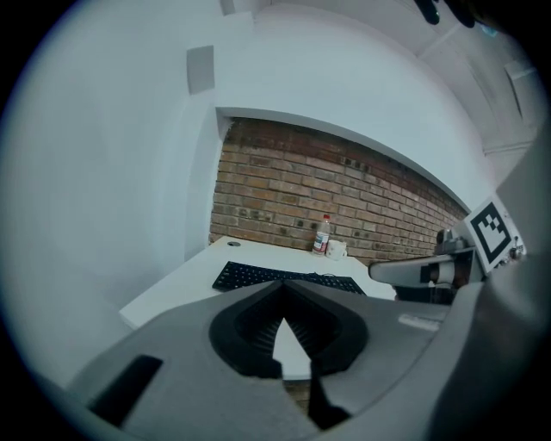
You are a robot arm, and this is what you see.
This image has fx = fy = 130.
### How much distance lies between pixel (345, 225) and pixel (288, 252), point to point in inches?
14.6 inches

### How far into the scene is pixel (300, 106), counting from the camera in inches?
19.3 inches

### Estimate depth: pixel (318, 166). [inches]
26.4 inches

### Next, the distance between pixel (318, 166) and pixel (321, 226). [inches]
13.0 inches

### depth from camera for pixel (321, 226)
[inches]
25.0 inches

